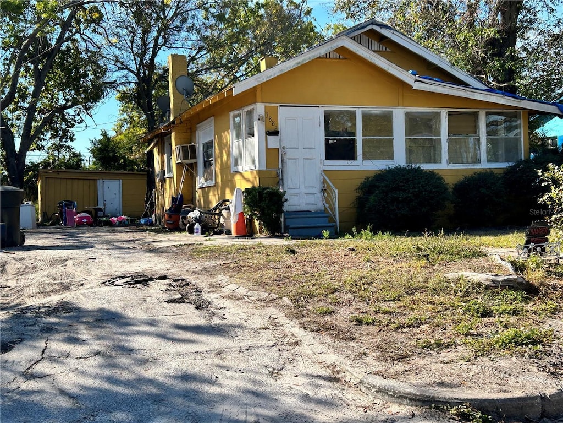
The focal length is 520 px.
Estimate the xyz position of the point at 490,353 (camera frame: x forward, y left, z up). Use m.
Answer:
(4.07, -1.64, -1.12)

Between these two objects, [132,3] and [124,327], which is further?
[132,3]

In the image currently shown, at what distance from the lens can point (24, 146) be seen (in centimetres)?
2181

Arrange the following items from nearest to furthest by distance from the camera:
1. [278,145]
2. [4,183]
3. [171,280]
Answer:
[171,280], [278,145], [4,183]

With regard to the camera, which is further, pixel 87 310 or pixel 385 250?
pixel 385 250

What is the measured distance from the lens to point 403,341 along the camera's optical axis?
441 centimetres

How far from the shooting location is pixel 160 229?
51.6ft

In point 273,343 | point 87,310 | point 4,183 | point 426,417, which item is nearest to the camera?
point 426,417

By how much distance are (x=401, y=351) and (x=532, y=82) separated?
1674cm

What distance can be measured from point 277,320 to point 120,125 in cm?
2709

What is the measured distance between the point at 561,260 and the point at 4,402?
6.37 m

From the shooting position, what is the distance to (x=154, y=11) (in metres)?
20.3

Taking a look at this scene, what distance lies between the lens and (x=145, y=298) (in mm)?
5918

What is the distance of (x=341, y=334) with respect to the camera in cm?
464

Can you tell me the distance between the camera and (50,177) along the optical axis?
23.9 meters

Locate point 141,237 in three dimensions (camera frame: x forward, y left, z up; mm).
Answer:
(12773, 3475, -632)

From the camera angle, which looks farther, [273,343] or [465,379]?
[273,343]

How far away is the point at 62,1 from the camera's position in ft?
48.4

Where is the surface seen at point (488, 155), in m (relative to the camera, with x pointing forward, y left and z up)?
(14.20, -5.69, 1.55)

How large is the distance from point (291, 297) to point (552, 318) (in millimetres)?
2562

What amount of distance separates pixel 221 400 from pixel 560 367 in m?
2.51

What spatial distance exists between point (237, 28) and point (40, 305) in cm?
2138

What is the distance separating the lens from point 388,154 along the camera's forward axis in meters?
13.4
